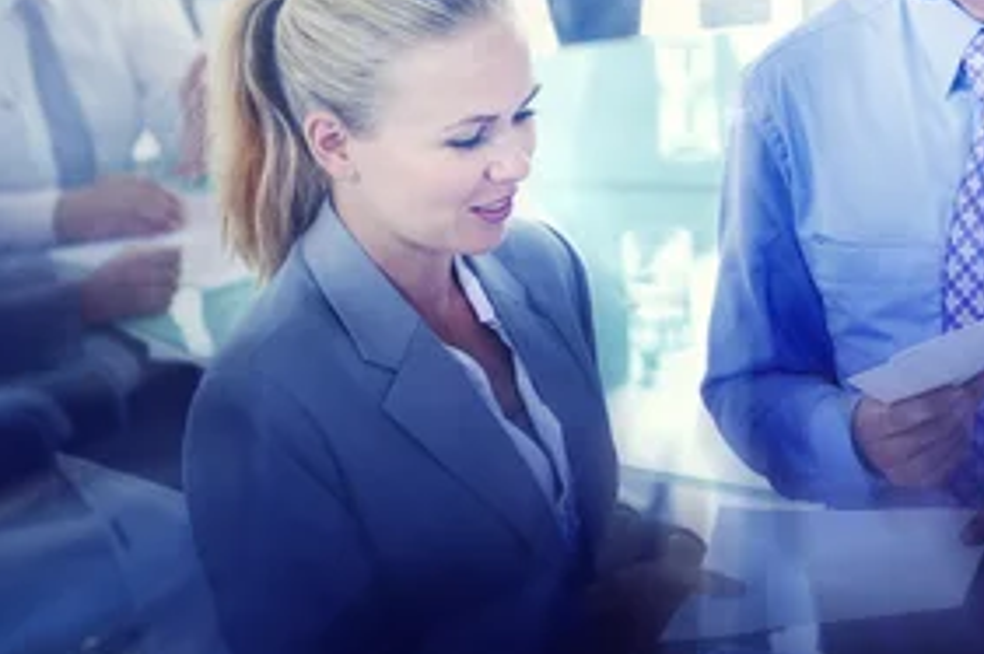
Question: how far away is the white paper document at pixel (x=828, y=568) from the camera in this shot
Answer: ~1.40 metres.

